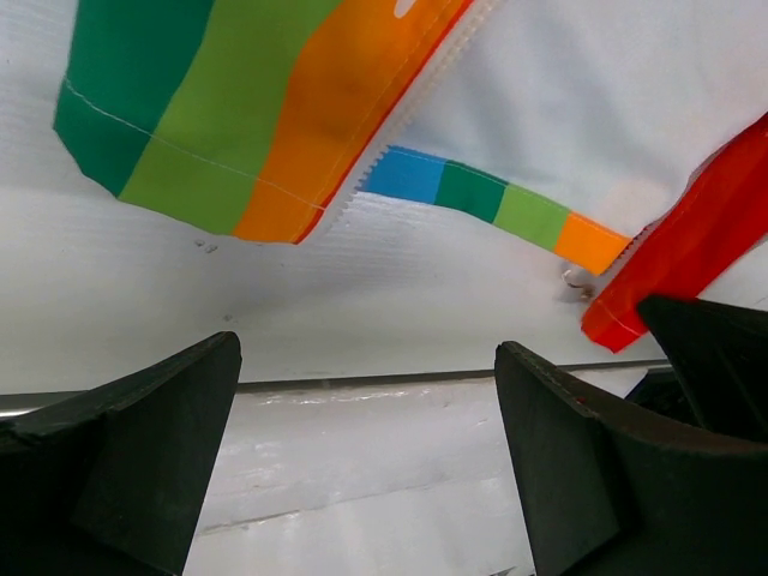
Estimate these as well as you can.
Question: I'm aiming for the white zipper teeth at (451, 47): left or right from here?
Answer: Right

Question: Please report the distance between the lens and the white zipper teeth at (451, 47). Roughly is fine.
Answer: About 0.16 meters

